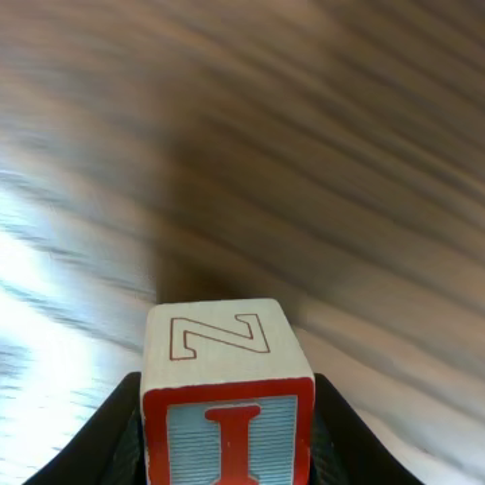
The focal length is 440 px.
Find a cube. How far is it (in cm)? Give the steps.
Location: (228, 376)
Edge pixels: (140, 392), (314, 392)
Span in pixels = 314 − 140 = 174 px
Real span ≈ 3.0 cm
Depth = focal length × real span / span in pixels = 440 × 3.0 / 174 = 7.6 cm
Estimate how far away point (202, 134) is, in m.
0.100
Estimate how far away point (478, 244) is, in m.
0.119
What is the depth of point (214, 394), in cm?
7.4
